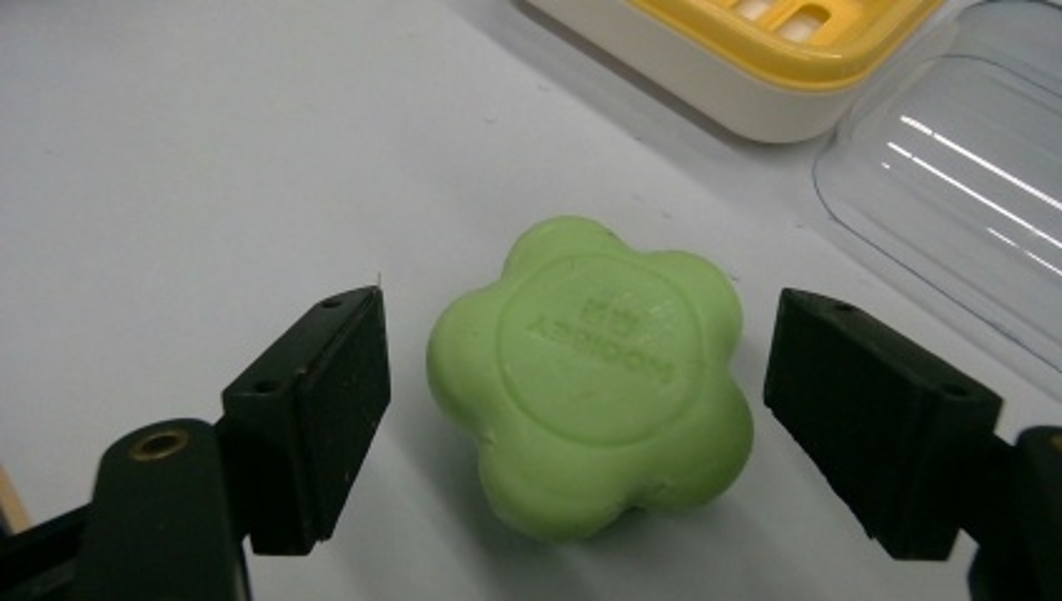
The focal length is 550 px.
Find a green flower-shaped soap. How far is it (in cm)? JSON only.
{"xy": [579, 351], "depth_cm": 9.9}
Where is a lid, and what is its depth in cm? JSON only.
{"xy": [938, 166], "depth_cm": 16.2}
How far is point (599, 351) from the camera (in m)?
0.10
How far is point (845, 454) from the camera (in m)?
0.08
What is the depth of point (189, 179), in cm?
16.2
